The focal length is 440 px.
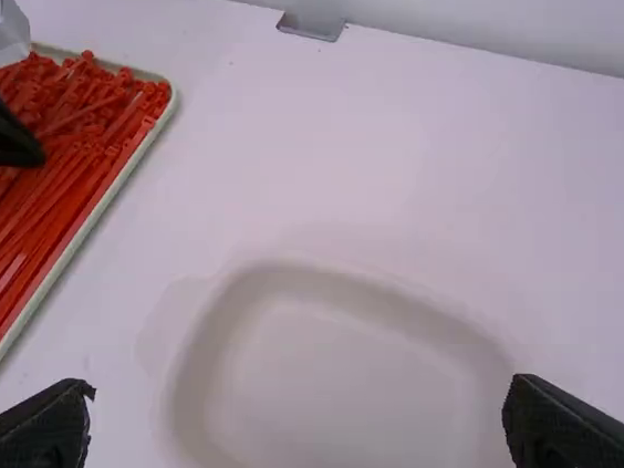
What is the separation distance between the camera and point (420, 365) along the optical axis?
0.886 feet

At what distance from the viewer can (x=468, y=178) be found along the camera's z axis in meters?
0.339

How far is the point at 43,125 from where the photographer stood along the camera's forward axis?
357 mm

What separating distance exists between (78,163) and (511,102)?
36.2cm

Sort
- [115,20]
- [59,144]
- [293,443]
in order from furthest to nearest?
[115,20] > [59,144] > [293,443]

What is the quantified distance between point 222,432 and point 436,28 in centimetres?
40.3

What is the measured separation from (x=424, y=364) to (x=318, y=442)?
80 mm

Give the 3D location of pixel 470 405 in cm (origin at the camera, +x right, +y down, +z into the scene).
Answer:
(9.4, 10.1, 25.6)

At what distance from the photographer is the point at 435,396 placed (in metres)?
0.261

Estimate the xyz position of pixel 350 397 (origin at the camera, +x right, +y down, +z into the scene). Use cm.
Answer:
(2.3, 10.0, 26.3)

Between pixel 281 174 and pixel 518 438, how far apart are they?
28.1 centimetres

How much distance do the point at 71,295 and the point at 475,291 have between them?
0.283m

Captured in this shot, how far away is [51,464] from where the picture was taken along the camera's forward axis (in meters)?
0.080

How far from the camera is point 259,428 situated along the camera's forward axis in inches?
10.07

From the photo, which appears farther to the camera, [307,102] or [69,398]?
[307,102]

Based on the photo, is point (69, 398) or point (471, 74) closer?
point (69, 398)

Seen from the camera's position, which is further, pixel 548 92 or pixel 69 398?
pixel 548 92

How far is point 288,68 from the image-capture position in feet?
1.337

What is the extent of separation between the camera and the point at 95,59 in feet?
1.325

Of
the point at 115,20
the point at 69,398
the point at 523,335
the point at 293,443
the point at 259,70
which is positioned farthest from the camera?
the point at 115,20

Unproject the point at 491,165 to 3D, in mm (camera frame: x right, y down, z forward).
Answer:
(140, -54, 344)

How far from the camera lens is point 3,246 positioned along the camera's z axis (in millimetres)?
309

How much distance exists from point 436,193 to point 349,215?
0.069 metres
